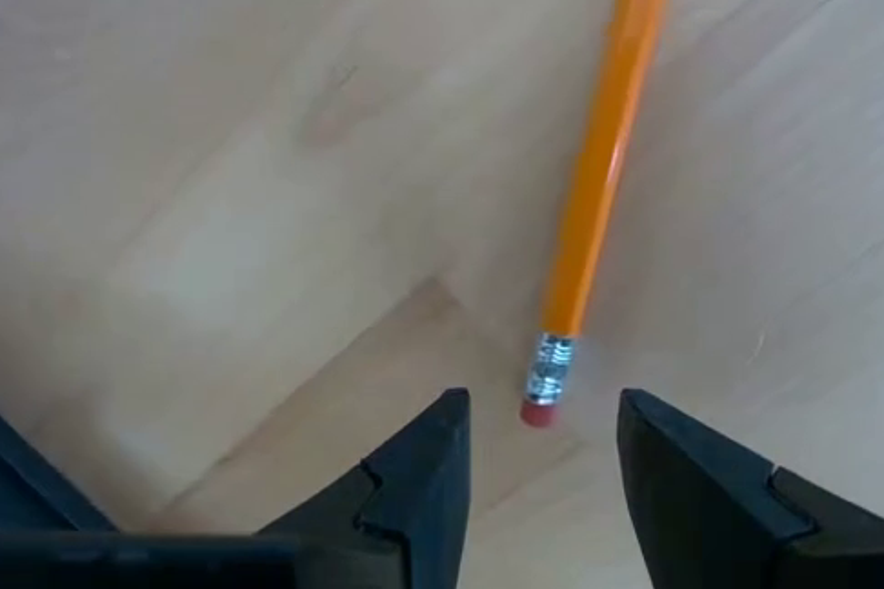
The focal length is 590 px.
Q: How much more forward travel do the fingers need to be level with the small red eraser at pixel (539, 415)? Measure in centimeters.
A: 0.9cm
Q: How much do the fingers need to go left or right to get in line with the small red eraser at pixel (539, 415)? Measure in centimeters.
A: right: 0.3cm
